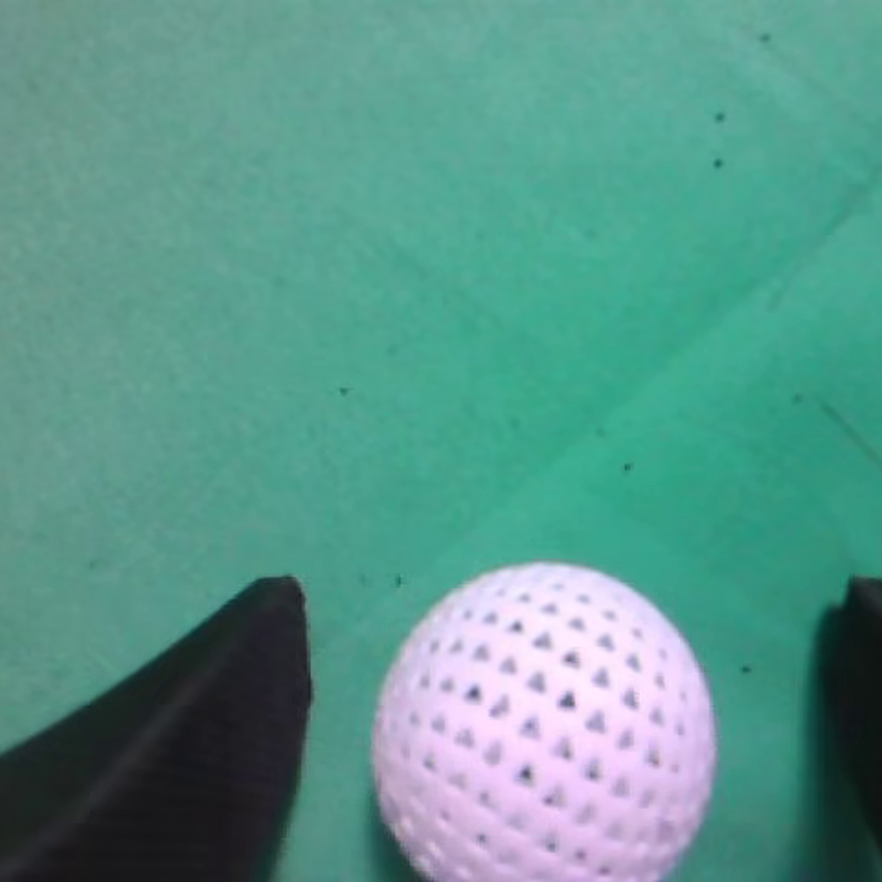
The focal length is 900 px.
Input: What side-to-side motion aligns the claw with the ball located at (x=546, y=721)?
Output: 0.4 centimeters left.
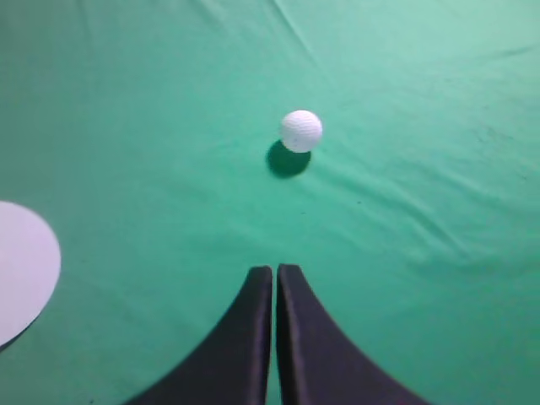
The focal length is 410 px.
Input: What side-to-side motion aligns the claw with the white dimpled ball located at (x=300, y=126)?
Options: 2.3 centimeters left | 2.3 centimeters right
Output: 2.3 centimeters right
